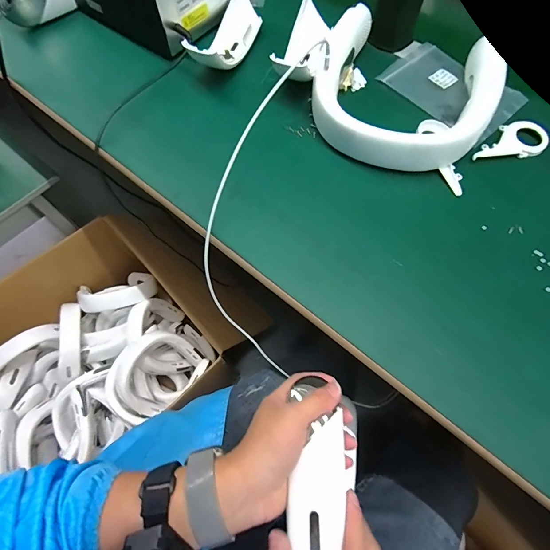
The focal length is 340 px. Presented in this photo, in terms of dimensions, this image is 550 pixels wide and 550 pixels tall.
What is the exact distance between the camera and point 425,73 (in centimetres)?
41.8

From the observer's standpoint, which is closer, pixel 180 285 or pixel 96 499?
pixel 96 499

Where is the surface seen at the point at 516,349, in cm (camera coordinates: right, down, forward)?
(23.2, 7.1, 32.4)

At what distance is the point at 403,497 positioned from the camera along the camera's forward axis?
17.70 inches

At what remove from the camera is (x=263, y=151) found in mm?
363

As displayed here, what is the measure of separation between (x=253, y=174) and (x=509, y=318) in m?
0.290

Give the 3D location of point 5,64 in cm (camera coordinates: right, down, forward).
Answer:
(-34.3, -26.7, 42.9)

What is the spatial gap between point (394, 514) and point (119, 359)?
62.8 centimetres

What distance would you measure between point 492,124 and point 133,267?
88.3cm

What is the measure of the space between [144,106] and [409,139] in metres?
0.300

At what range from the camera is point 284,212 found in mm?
365

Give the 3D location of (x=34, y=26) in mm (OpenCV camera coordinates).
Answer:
(-333, -344, 467)

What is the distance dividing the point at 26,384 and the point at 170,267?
1.429ft

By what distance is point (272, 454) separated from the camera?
27.4 centimetres

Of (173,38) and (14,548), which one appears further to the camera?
(173,38)

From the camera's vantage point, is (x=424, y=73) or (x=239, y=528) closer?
(x=239, y=528)

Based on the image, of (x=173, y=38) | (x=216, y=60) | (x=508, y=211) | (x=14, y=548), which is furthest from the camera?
(x=173, y=38)

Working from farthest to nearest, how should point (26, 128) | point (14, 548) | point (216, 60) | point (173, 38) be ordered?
point (26, 128) → point (173, 38) → point (216, 60) → point (14, 548)

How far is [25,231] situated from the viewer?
1.122 meters

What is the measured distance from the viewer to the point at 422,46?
442 mm

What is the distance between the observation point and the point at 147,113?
1.314 ft

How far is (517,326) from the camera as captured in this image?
322mm

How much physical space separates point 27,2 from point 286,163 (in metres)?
0.433
